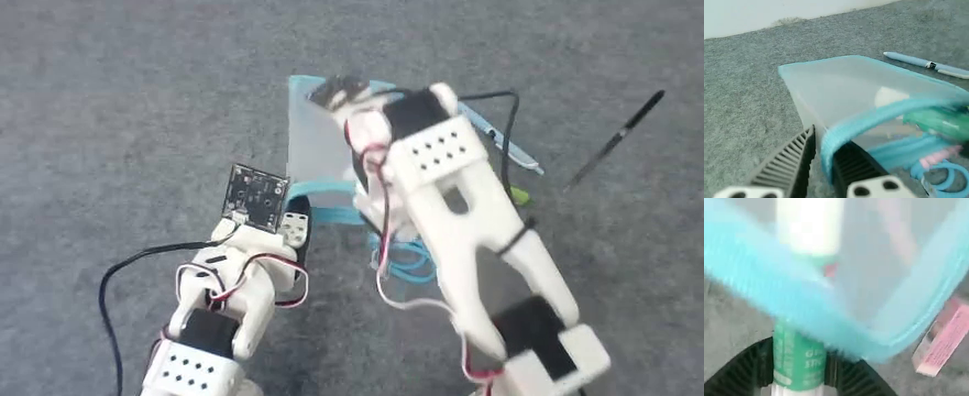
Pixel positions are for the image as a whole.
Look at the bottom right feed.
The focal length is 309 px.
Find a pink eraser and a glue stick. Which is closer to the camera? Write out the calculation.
Pink eraser: at (945, 336), depth ≈ 21.5 cm
Glue stick: at (797, 384), depth ≈ 11.9 cm
Depths: 11.9 < 21.5
Closer to the camera: glue stick
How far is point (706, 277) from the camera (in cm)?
21.0
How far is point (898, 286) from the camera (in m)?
0.209
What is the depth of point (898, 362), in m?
0.236
